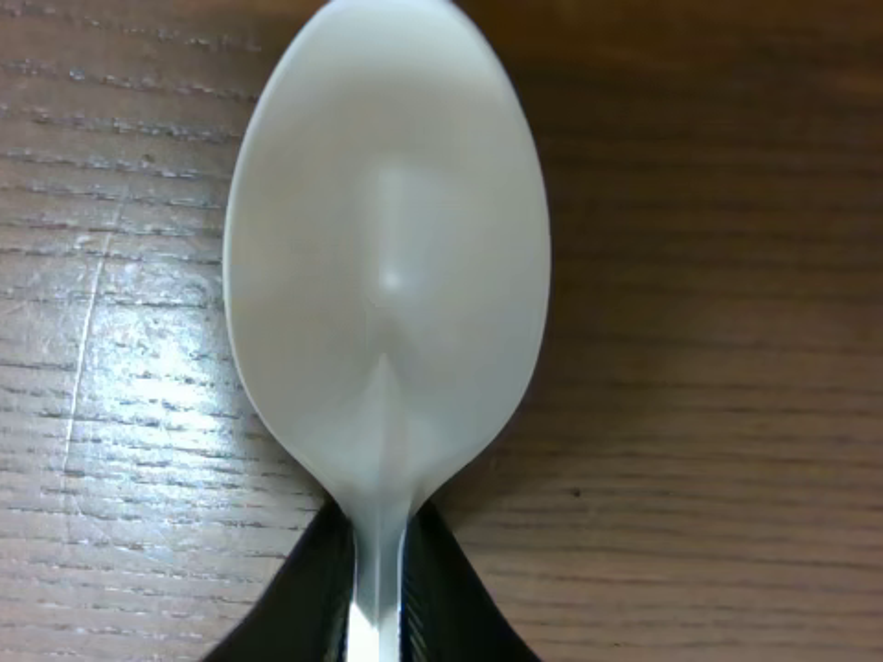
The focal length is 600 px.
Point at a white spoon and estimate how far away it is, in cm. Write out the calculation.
Pixel: (389, 238)
Edge pixels: (230, 331), (541, 331)
Apparent size = 541 − 230 = 311 px
Actual size ≈ 4.2 cm
Depth = focal length × actual size ÷ apparent size = 600 × 4.2 ÷ 311 = 8.1 cm
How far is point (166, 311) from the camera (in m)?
0.083
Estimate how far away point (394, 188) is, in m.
0.073
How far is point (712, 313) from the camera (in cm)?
8.2
